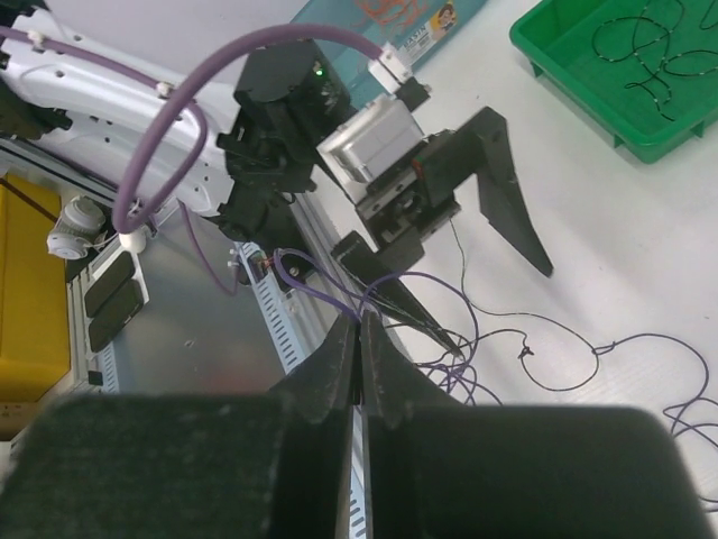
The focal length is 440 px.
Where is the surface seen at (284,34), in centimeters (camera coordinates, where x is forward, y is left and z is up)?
(28.2, 4.9, 15.6)

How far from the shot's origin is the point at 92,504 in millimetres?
30

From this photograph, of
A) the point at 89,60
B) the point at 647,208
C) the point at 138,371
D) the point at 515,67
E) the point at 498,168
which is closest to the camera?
the point at 498,168

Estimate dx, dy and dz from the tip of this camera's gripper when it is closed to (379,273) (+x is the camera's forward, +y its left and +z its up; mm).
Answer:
(143, -14, 19)

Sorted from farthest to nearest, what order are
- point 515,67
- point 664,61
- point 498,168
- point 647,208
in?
1. point 515,67
2. point 664,61
3. point 647,208
4. point 498,168

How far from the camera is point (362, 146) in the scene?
0.756 ft

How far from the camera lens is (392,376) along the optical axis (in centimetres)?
9.0

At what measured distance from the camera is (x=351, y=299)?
1.956 feet

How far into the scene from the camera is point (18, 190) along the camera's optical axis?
1.08 m

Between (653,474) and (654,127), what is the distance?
55.8 cm

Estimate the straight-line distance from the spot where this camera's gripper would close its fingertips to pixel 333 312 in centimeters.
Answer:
45.7

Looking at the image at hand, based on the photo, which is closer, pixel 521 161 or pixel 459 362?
pixel 459 362

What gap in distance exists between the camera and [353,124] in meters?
0.23

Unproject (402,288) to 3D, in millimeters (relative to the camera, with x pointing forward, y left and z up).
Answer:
(301, -29, -9)

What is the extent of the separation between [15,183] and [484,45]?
3.777 ft

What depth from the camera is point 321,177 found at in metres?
0.71

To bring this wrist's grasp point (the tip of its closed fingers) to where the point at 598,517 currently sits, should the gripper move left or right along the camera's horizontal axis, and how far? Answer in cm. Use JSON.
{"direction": "right", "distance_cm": 1.7}

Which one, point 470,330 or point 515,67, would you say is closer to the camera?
point 470,330

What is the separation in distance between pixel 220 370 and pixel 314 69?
52.3 cm

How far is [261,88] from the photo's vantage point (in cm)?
28.5

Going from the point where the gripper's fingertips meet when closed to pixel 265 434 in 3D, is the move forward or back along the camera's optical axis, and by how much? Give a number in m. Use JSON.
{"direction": "back", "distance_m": 0.115}

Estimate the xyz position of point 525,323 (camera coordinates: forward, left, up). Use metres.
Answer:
(0.472, -0.178, -0.053)

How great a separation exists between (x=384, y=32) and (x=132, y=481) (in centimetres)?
83.9

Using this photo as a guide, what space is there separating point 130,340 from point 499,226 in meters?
0.74

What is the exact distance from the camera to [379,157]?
23.8 cm

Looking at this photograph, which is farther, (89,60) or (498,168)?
(89,60)

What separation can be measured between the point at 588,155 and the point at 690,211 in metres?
0.12
